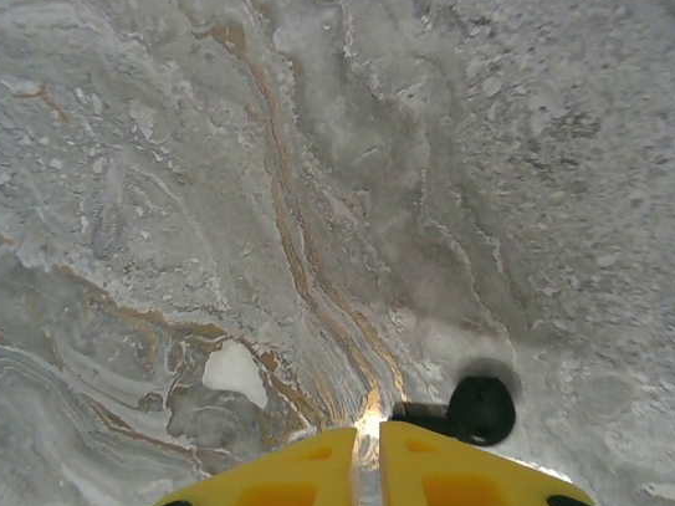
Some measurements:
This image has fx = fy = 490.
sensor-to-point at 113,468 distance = 0.165 metres.
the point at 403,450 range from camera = 0.077 metres.
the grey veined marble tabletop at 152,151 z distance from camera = 0.138 metres.
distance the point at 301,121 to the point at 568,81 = 0.062 metres.
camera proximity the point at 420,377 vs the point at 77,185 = The point at 420,377.
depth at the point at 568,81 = 0.100 metres.
